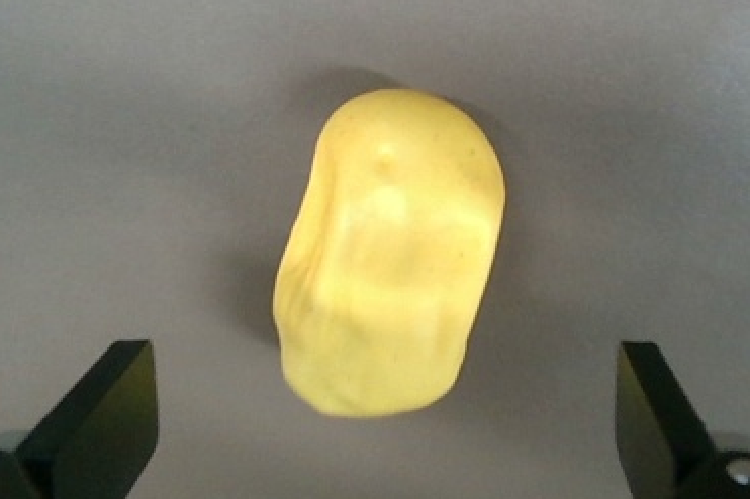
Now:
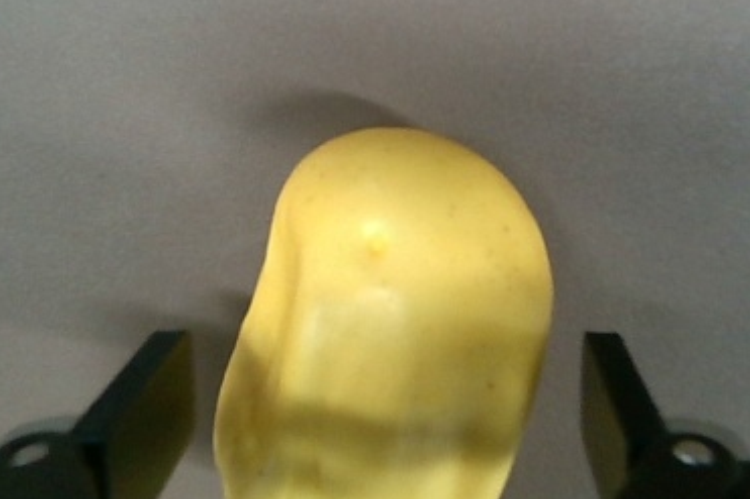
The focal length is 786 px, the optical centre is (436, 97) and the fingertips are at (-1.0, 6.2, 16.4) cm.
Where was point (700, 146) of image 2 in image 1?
[619, 106]
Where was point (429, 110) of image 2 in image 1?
[425, 79]
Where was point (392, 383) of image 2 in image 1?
[396, 249]
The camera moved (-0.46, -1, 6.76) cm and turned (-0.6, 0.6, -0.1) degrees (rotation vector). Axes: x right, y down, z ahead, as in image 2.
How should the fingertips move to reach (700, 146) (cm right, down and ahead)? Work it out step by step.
Match in image 1: (619, 106)
Lens distortion: small
With the camera's turn undone = (619, 106) rotated by (0.6, -0.6, 0.1) degrees = (610, 98)
Parallax in x = 610 − 700 = -90 px
Pixels from centre = 610 − 436 = 174 px
Depth = (focal length × move right − pixels from centre × move ahead) ÷ parallax = (786 × (-0.46) − 174 × 6.76) ÷ (-90) = (-361.56 − 1176.24) ÷ (-90) = -1537.8 ÷ (-90) = 17.1 cm
Right of the camera = (x − centre x) × depth ÷ focal length = (700 − 436) × 17.1 ÷ 786 = 5.7 cm
Down from the camera = (y − centre y) × depth ÷ focal length = (146 − 97) × 17.1 ÷ 786 = 1.1 cm
Offset = (right, down, depth) − fingertips = (5.7, 1.1, 17.1) − (-1.0, 6.2, 16.4) = (6.7, -5.1, 0.7) cm
Between the fingers? no
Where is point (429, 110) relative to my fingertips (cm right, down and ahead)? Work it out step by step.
Match in image 1: (425, 79)
Lens distortion: small
With the camera's turn undone = (425, 79) rotated by (0.6, -0.6, 0.1) degrees = (417, 71)
Parallax in y = 71 − 110 = -39 px
Pixels from centre = 71 − 97 = -26 px
Depth = (focal length × move down − pixels from centre × move ahead) ÷ parallax = (786 × (-1) − (-26) × 6.76) ÷ (-39) = (-786 − (-175.76)) ÷ (-39) = -610.24 ÷ (-39) = 15.6 cm
Right of the camera = (x − centre x) × depth ÷ focal length = (429 − 436) × 15.6 ÷ 786 = -0.1 cm
Down from the camera = (y − centre y) × depth ÷ focal length = (110 − 97) × 15.6 ÷ 786 = 0.3 cm
Offset = (right, down, depth) − fingertips = (-0.1, 0.3, 15.6) − (-1.0, 6.2, 16.4) = (0.9, -5.9, -0.8) cm
Between the fingers? no
